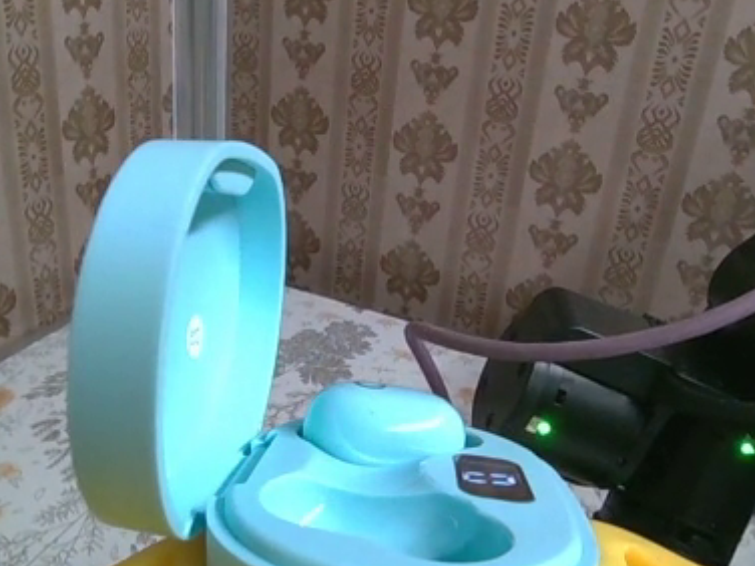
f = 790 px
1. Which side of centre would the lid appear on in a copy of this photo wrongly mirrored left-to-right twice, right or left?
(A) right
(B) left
B
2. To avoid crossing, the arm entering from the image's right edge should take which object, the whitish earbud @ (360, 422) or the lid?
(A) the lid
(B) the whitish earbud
B
